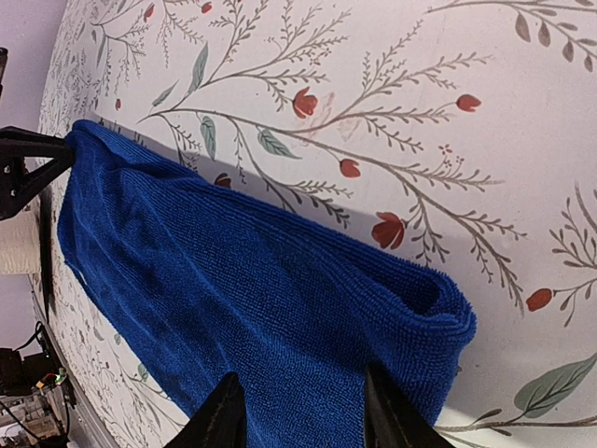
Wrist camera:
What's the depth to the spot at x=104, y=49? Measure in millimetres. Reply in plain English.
The spot at x=104, y=49 sits 231mm from the camera.
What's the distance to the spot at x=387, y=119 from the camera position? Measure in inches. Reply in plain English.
From the viewpoint of this photo, the spot at x=387, y=119 is 3.8in away.
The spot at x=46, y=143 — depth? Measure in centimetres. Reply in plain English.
Relative to the camera, the spot at x=46, y=143 sits at a depth of 21.0cm.
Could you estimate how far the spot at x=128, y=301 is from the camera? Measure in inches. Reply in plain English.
The estimated depth of the spot at x=128, y=301 from the camera is 7.0in.
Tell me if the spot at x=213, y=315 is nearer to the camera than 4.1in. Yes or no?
No
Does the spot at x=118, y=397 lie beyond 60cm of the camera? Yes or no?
No
